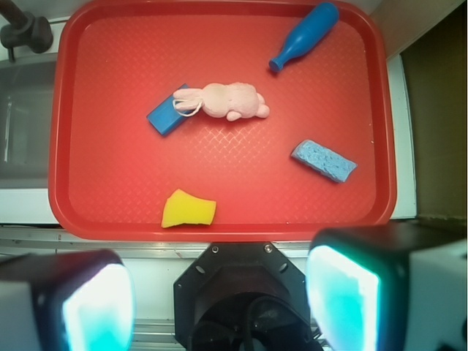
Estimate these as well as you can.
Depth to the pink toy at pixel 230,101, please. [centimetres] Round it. 26
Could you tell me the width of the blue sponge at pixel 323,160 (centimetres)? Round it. 3
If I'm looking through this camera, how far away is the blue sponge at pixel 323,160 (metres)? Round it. 0.27
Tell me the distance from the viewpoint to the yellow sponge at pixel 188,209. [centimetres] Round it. 26
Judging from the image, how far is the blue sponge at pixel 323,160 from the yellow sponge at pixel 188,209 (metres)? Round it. 0.16
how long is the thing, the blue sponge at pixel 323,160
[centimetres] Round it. 7
